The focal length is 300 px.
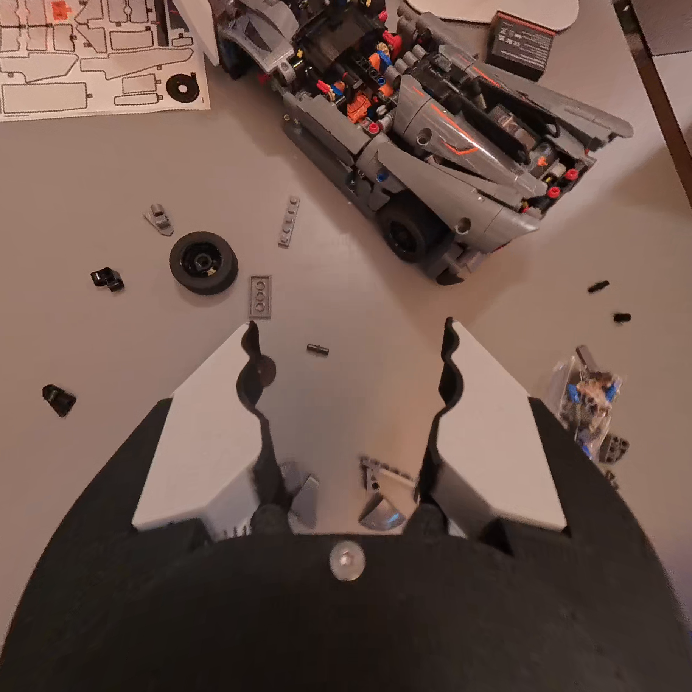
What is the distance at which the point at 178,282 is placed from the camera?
0.734 ft

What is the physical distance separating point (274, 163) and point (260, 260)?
3.19 inches

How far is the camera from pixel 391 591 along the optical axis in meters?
0.045

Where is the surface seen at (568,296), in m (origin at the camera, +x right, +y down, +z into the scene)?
(0.182, -0.041, 0.247)

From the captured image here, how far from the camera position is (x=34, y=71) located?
235 millimetres

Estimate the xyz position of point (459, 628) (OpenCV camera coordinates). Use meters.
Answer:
(0.016, 0.039, 0.042)

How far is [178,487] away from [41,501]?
0.218 metres

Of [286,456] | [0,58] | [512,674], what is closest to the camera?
[512,674]

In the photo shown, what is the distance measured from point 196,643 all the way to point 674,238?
40.2cm

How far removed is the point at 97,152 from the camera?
0.232 m

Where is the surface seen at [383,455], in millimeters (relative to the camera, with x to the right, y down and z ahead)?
(27, 78, 218)

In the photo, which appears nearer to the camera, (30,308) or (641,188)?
(30,308)

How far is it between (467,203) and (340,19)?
16.5cm

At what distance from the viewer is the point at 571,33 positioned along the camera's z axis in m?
0.284

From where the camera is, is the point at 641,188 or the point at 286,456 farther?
the point at 641,188

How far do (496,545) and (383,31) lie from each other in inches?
11.99

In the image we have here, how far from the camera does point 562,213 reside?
25.7 cm

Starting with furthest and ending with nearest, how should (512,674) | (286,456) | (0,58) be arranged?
(0,58) > (286,456) > (512,674)

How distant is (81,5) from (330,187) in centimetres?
24.2

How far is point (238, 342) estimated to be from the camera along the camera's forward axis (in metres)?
0.111

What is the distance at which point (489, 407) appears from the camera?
0.084 meters

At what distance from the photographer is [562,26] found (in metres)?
0.279

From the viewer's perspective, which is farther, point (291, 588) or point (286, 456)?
point (286, 456)
